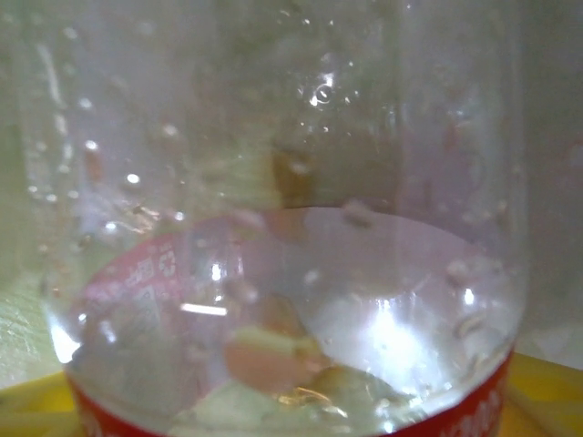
If you measured straight from the spot at [214, 148] to the spot at [311, 105] with a ruler, what would you get? (in cm) Answer: ~2.4 centimeters
need distance the spot at [348, 178] to the spot at [68, 92]
(in cm) Answer: ~6.5 centimeters
Depth to the spot at [107, 118], please. (in cm) Answer: ~7.9 centimeters
From the camera's point of view, which is nearer: the spot at [512, 388] or the spot at [441, 314]? Answer: The spot at [512, 388]
Estimate the distance between the camera and the spot at [68, 92]. (in cm) Answer: ~7.8 centimeters
Between the spot at [512, 388] and the spot at [441, 314], what's the distance? (in cm) Answer: ~2.4 centimeters
How far is the spot at [311, 105] from where the picture was taken? (in cm) Answer: ~7.6 centimeters
